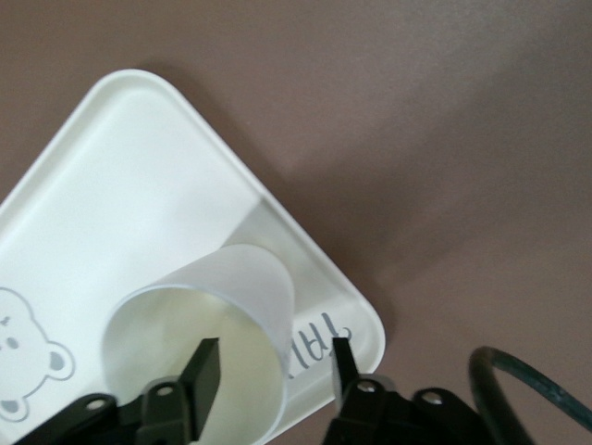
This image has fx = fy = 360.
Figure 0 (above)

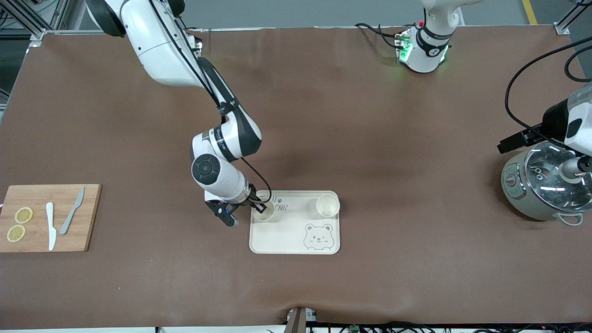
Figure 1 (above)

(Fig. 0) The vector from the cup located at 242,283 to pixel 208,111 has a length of 10.2 centimetres.
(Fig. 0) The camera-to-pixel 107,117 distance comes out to 20.0 centimetres.
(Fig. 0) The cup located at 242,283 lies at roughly 15.4 centimetres from the camera.
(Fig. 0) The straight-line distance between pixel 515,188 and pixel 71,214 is 25.7 centimetres.
